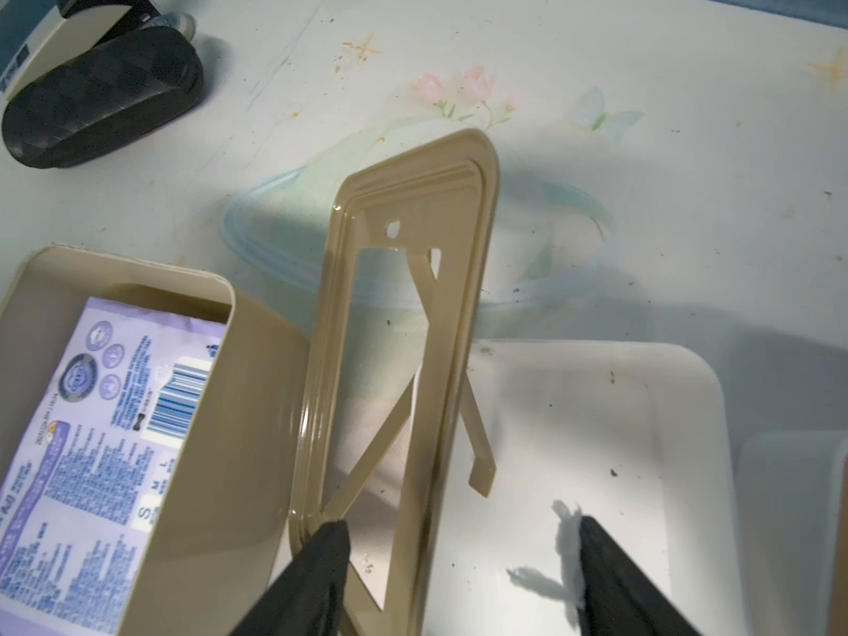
Question: If the tissue box at column 204, row 559 swapped spots with whatever lies at the centre of the frame, would the tissue box at column 204, row 559 head right or left?
Answer: right

Question: To blur out the purple-white tissue pack at column 49, row 579 for privacy, which half of the image can stay sharp, right or left?
Answer: right

